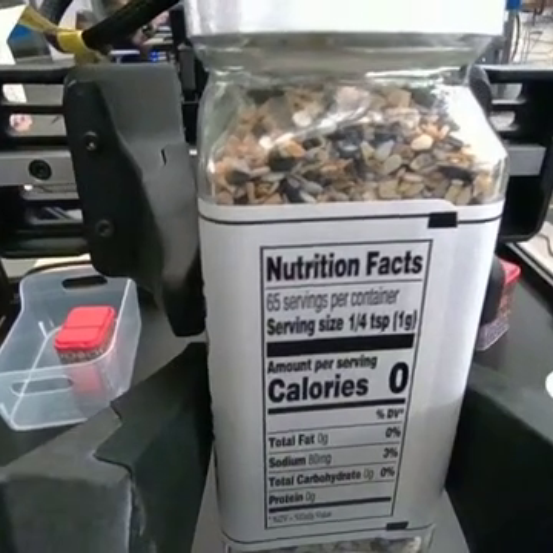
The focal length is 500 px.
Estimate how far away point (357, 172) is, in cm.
6.6
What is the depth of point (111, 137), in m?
0.12
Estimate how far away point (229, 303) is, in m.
0.07
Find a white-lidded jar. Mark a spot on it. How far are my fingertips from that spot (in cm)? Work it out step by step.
Where the fingertips would meet: pixel (317, 362), depth ≈ 10.9 cm
White-lidded jar: pixel (354, 154), depth ≈ 6.5 cm
Forward = object depth - fingertip depth = 6.5 - 10.9 = -4.4 cm
Right of the fingertips ≈ 0.1 cm
Down from the fingertips ≈ -3.5 cm
Total distance = √(forward² + right² + down²) = √((-4.4)² + 0.1² + (-3.5)²) = 5.6 cm
